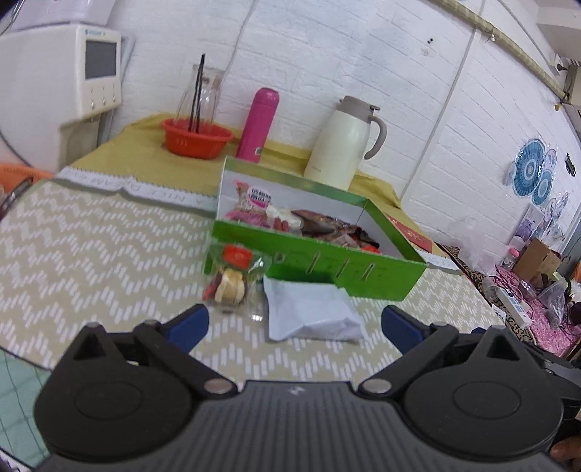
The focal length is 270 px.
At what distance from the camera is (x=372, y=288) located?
333mm

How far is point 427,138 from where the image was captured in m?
0.79

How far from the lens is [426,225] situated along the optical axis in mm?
975

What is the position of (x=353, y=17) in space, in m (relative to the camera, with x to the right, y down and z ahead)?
(0.149, -0.617, 0.544)

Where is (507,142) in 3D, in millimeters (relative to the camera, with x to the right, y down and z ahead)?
(876, -415, 834)

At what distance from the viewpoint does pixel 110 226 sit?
0.869 ft

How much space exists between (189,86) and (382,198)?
2.106 ft

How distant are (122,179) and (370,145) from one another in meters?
0.67

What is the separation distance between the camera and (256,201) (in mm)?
368

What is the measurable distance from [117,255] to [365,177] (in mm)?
724

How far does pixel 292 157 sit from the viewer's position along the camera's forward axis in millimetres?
737

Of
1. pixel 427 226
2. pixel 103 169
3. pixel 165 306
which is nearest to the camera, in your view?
pixel 165 306

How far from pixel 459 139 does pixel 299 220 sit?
77.8 centimetres

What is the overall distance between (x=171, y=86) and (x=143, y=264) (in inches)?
22.46

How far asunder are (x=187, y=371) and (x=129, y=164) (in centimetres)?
48.2

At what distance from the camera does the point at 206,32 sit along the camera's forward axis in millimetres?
510

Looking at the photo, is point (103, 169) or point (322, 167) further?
point (322, 167)

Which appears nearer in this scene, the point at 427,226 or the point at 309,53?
the point at 309,53

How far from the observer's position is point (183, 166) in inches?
19.28

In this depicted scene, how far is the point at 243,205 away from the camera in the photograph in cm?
35.8

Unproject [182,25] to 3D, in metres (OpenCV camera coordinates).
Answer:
(-0.302, -0.556, 0.483)

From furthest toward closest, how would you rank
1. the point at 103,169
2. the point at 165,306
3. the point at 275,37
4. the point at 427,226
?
the point at 427,226 → the point at 275,37 → the point at 103,169 → the point at 165,306
